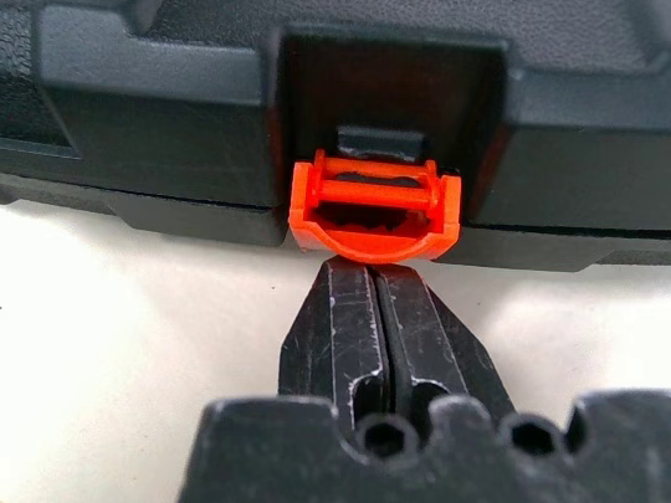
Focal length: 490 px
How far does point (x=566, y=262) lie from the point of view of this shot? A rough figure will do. 11 cm
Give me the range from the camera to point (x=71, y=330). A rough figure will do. 11 cm
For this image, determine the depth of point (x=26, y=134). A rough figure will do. 9 cm
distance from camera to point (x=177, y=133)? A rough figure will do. 8 cm
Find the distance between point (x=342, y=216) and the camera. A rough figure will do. 9 cm
